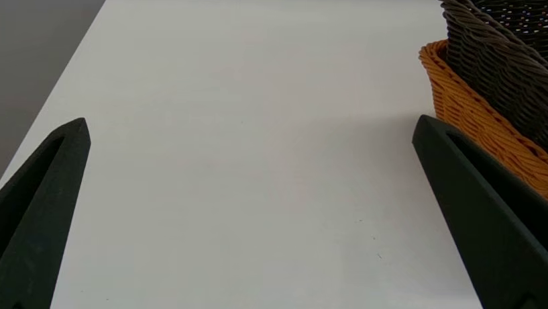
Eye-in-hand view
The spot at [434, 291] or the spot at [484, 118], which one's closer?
The spot at [434, 291]

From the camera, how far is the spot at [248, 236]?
~34.9cm

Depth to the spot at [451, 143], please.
~11.0cm

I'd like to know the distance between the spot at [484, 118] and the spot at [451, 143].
~30.9cm

